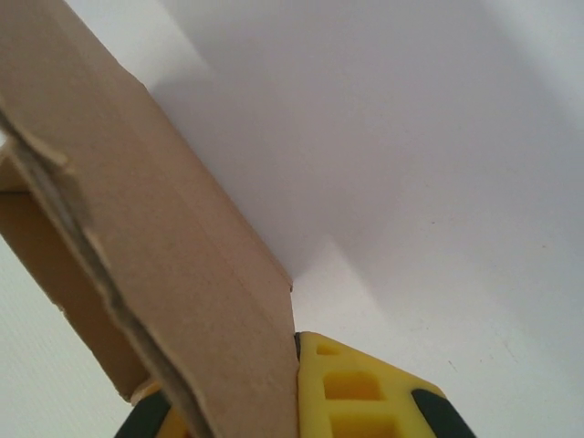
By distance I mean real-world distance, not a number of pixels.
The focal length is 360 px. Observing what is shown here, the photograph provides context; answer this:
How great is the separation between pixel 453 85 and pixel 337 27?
75mm

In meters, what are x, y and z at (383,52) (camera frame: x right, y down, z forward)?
(0.052, -0.096, 0.206)

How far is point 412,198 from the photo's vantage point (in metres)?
0.207

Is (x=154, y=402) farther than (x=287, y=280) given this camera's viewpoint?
No

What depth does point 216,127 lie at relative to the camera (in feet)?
0.717

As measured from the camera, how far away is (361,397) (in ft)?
0.240

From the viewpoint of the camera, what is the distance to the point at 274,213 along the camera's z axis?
0.710 feet

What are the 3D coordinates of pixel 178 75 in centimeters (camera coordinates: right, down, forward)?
(-7.2, -8.9, 22.0)

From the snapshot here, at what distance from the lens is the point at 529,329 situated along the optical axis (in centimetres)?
20.2

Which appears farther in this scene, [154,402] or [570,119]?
[570,119]

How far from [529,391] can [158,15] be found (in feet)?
1.038

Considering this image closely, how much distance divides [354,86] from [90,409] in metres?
0.267

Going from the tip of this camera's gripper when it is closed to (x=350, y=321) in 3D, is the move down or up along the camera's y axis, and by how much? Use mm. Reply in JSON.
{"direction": "down", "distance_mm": 26}

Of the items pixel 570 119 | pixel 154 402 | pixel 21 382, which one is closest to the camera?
pixel 154 402

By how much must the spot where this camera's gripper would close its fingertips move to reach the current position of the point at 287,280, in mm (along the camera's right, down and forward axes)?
(-5, 2, 123)

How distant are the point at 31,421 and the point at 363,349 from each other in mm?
228

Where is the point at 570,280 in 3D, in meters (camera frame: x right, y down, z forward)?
(0.156, 0.035, 0.199)

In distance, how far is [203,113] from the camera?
0.219 meters

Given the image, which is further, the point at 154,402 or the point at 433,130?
the point at 433,130

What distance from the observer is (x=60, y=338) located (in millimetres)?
235

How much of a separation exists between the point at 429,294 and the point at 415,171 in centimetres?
7.2

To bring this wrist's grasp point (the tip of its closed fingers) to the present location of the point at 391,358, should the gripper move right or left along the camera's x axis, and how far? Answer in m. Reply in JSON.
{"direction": "right", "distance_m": 0.057}

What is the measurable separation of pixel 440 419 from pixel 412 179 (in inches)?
6.57

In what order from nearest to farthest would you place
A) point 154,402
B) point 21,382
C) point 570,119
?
point 154,402 → point 570,119 → point 21,382

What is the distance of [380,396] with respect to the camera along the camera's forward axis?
64 millimetres

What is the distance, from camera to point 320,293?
0.705 feet

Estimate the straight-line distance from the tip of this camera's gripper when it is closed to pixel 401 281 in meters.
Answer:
0.131
